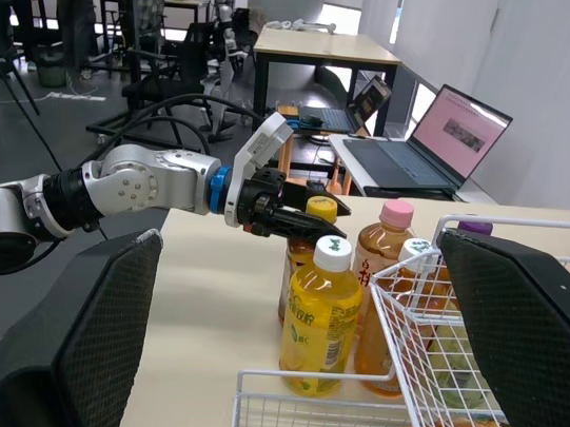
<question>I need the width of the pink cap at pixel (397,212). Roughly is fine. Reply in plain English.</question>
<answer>The pink cap at pixel (397,212) has a width of 3 cm.</answer>
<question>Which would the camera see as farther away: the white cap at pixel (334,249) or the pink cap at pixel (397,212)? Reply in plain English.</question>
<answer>Of the white cap at pixel (334,249) and the pink cap at pixel (397,212), the one with the larger depth is the pink cap.</answer>
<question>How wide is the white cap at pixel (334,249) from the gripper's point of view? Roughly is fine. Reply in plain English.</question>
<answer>The real width of the white cap at pixel (334,249) is roughly 3 cm.</answer>
